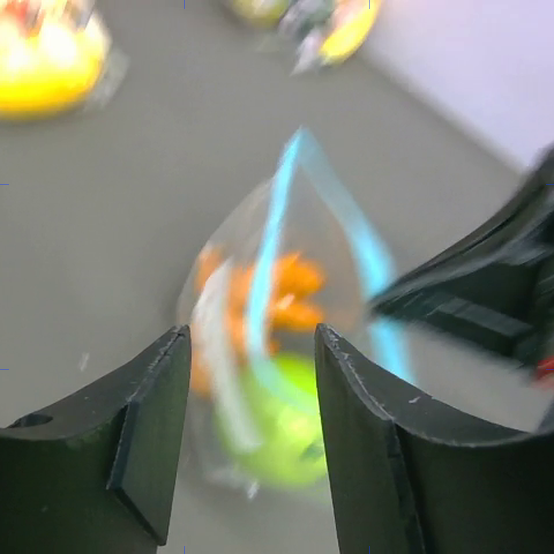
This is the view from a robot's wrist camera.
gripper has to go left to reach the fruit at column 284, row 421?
nope
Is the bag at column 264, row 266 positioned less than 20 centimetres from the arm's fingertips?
yep
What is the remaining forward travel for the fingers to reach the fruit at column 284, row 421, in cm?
2.1
